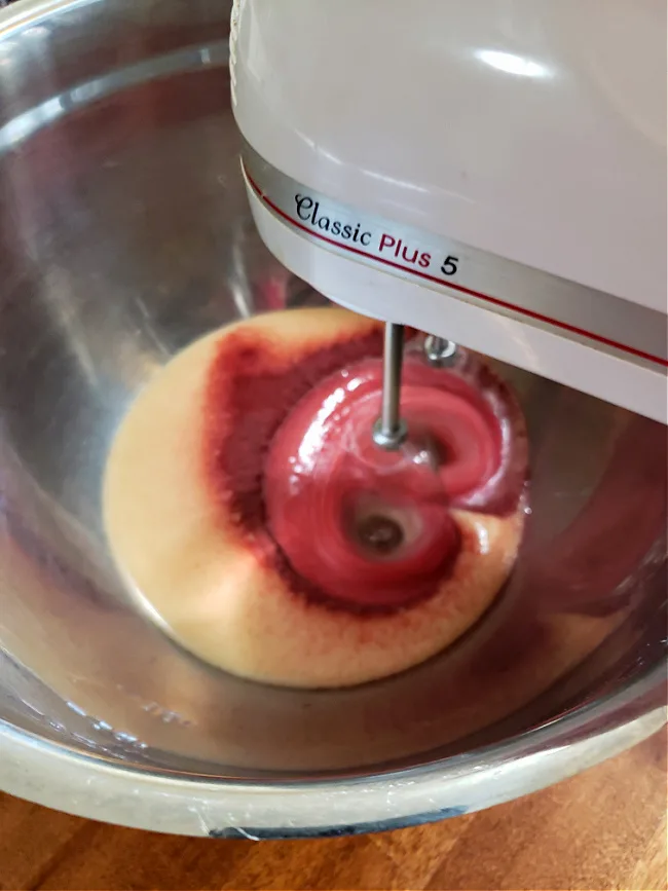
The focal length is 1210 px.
A straight line from the metal beater shaft near (391,391) to the surface at (192,140) would be 13.3 centimeters long.
Measured in 3D, the distance from the surface at (413,3) to the surface at (368,380) is 22.5 centimeters.
Looking through the camera, the metal beater shaft near (391,391) is about 43.7 centimeters away.
The surface at (276,632) lies at roughly 44.5 centimeters from the camera.
The distance between the camera and the surface at (192,140) comes out to 47.9 centimeters.
The surface at (368,380) is at a depth of 51.2 centimeters.
In this image, the depth of the surface at (413,3) is roughly 30.3 centimeters.
